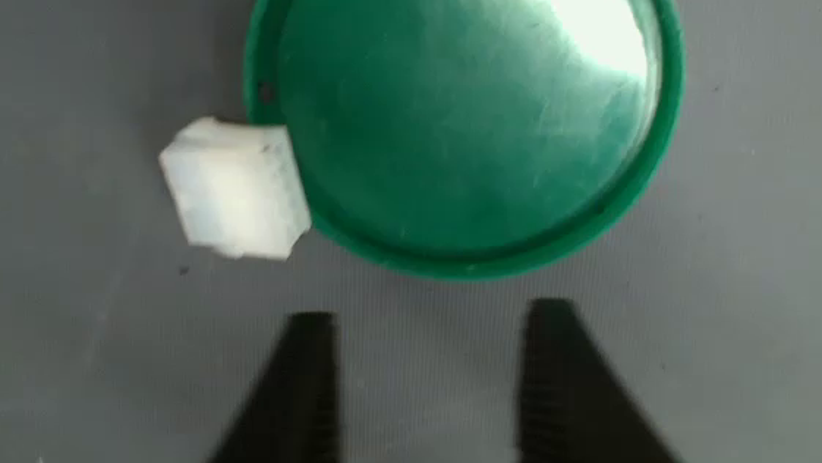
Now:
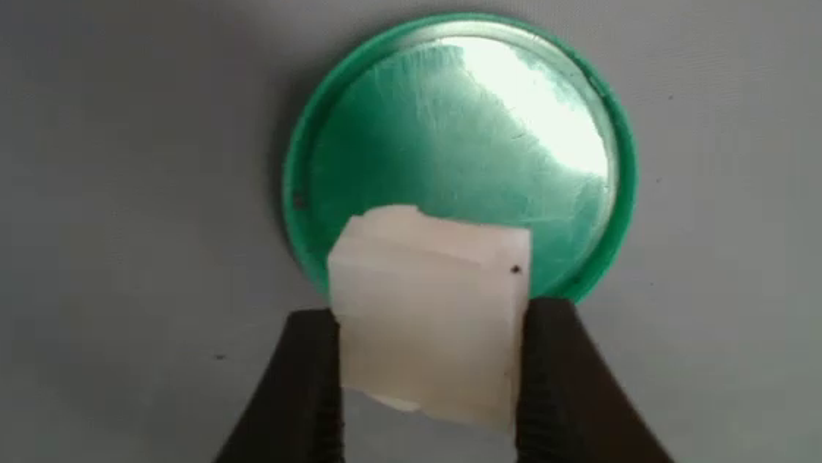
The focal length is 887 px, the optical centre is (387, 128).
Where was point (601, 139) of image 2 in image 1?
[641, 36]
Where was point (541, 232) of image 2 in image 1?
[558, 147]
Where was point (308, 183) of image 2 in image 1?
[273, 71]
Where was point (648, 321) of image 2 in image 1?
[687, 265]
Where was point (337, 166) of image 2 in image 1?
[309, 51]
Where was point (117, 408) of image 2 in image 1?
[59, 317]
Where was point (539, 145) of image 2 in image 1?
[561, 39]
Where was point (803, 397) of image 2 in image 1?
out of view
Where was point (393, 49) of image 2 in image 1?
out of view
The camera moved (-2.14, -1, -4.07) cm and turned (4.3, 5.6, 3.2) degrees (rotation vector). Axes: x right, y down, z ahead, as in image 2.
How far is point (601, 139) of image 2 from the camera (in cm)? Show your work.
Same point in image 1: (641, 36)
Lens distortion: small
Without the rotation = (641, 36) rotated by (-4.3, -5.6, -3.2) degrees = (545, 93)
Disparity in x = 545 − 601 = -56 px
Pixels from centre = 545 − 387 = 158 px
Depth = (focal length × move right − pixels from centre × move ahead) / disparity = (887 × (-2.14) − 158 × (-4.07)) / (-56) = (-1898.18 − (-643.06)) / (-56) = -1255.12 / (-56) = 22.4 cm
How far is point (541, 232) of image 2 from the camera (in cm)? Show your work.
Same point in image 1: (558, 147)
Lens distortion: small
Without the rotation = (558, 147) rotated by (-4.3, -5.6, -3.2) degrees = (473, 206)
Disparity in x = 473 − 541 = -68 px
Pixels from centre = 473 − 387 = 86 px
Depth = (focal length × move right − pixels from centre × move ahead) / disparity = (887 × (-2.14) − 86 × (-4.07)) / (-68) = (-1898.18 − (-350.02)) / (-68) = -1548.16 / (-68) = 22.8 cm
